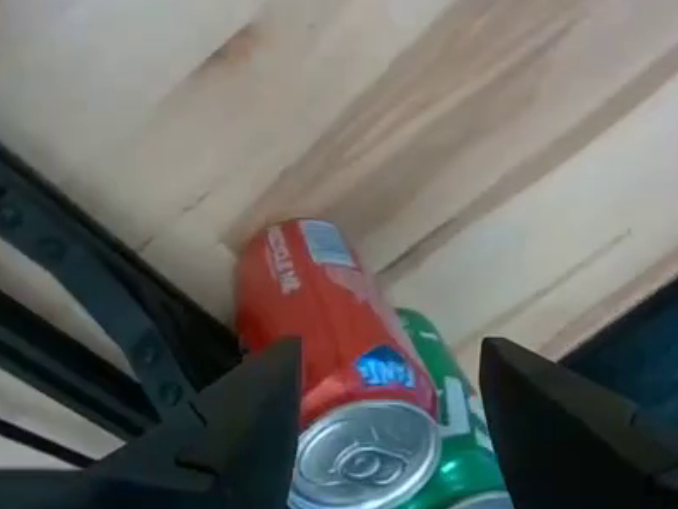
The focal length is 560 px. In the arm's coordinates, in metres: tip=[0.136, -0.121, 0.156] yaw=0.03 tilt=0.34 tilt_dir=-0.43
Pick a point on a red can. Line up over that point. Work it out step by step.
Red can: pixel (319, 317)
Going straight down, the gripper lands at: (253, 139)
Error right in the image ≈ 0.006 m
Error up in the image ≈ -0.042 m
Image right, in the arm's axes = (cos(yaw), sin(yaw)) = (cos(0.03), sin(0.03)) = (1.000, 0.030)
Image up, in the arm's axes = (-sin(yaw), cos(yaw)) = (-0.030, 1.000)
Move = error right × image right + error up × image up = 0.006 × (1.000, 0.030) + (-0.042) × (-0.030, 1.000) = (0.007, -0.042) m
Target = tip + move = (0.136, -0.121) + (0.007, -0.042) = (0.143, -0.163) m
Length of the move = √(0.007² + (-0.042)²) = 0.043 m
Already lined up (within 0.02 m)? 0.043 ≥ 0.02, so no
